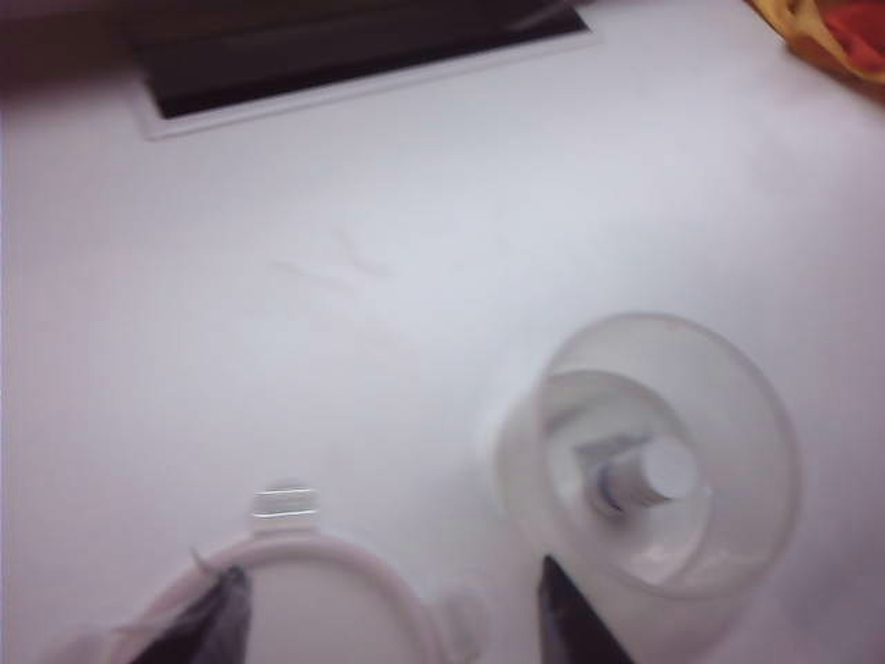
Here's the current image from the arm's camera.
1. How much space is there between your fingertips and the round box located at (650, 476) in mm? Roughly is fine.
254
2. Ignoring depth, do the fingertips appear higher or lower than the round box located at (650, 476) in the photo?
lower
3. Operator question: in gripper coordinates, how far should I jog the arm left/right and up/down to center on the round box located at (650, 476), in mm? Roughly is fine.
108 to the right, 140 down
